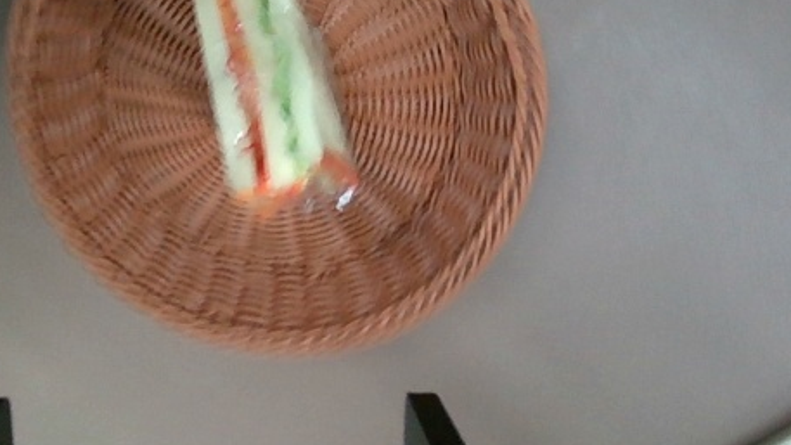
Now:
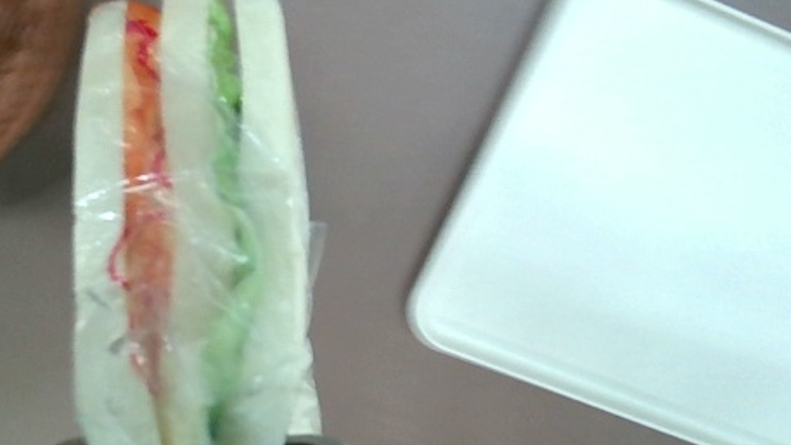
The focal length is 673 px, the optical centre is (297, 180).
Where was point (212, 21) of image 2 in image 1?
moved
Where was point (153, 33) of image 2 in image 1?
moved
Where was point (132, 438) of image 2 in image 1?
moved
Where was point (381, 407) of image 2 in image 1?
out of view
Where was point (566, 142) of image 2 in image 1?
out of view
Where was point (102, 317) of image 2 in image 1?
moved
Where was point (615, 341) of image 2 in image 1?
out of view
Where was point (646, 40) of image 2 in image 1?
out of view
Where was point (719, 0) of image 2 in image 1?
out of view
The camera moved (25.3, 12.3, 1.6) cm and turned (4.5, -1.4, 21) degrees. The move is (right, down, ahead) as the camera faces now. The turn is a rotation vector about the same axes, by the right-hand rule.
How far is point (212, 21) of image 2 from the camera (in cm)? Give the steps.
Match in image 1: it moved, so can't triangulate
Estimated depth ≈ 13.9 cm
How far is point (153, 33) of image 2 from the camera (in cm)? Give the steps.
Match in image 1: it moved, so can't triangulate
Estimated depth ≈ 13.4 cm
